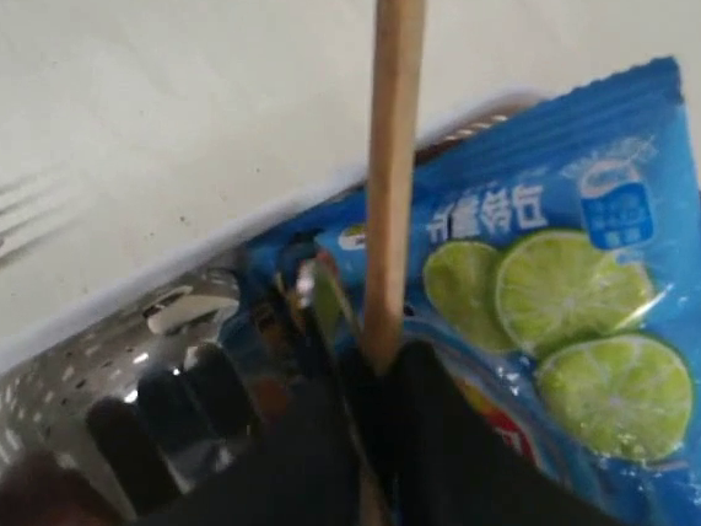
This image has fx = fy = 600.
### Report the depth value at the blue chip bag at (572, 320). Answer in m. A rough figure will do.
Estimated at 0.11 m.

### How far is point (346, 11) located from point (487, 134)? Answer in m. A rough figure will do.
Somewhere around 0.12 m.

### depth from camera for point (528, 497)
Answer in m. A rough figure will do.
Roughly 0.07 m from the viewpoint.

### distance from the blue chip bag at (572, 320) to point (528, 497)? Answer in m. A rough figure will do.
Around 0.05 m, point to point.

### Of point (192, 214) and point (487, 134), which one is farther from the camera?
Point (192, 214) is deeper.

### Point (548, 391) is how far from the camera? Answer in m. A rough figure will do.
0.11 m, roughly.

